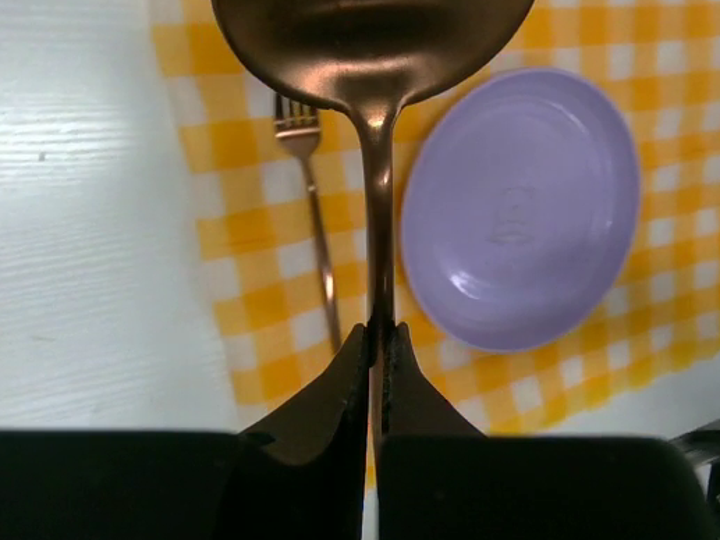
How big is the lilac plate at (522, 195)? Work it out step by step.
True size ≈ 19.6 cm
Opposite edges: (457, 337), (585, 80)
Apparent size = √((585 − 457)² + (337 − 80)²) = 287 px
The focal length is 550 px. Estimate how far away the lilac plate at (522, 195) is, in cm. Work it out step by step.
Distance from the camera = focal length × true size / apparent size = 550 × 19.6 / 287 = 37.6 cm
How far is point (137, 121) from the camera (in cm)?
29.0
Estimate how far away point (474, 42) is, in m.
0.132
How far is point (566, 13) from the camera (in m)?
0.372
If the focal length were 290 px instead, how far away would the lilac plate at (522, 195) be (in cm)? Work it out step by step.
Distance from the camera = focal length × true size / apparent size = 290 × 19.6 / 287 = 19.8 cm
